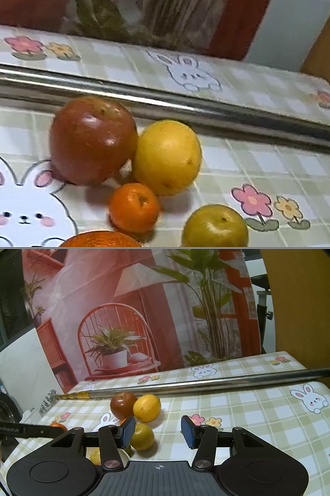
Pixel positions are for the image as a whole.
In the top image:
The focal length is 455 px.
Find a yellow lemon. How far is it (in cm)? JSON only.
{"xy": [166, 157], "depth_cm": 30.8}
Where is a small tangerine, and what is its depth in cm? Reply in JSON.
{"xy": [133, 206], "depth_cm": 29.0}
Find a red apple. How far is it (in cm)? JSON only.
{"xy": [93, 139], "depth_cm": 29.4}
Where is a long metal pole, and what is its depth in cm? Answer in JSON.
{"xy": [43, 80], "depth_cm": 36.9}
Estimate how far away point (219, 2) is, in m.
0.74
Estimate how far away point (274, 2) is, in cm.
97.3
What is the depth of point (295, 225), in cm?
35.9
